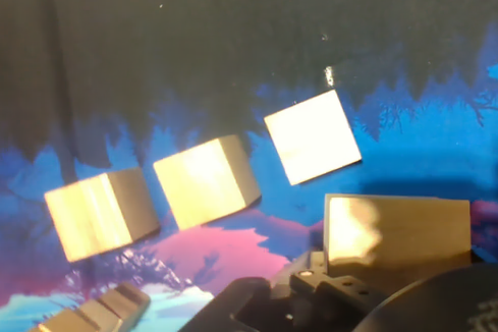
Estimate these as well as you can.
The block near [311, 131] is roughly 6.0 cm across.
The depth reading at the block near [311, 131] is 36.1 cm.
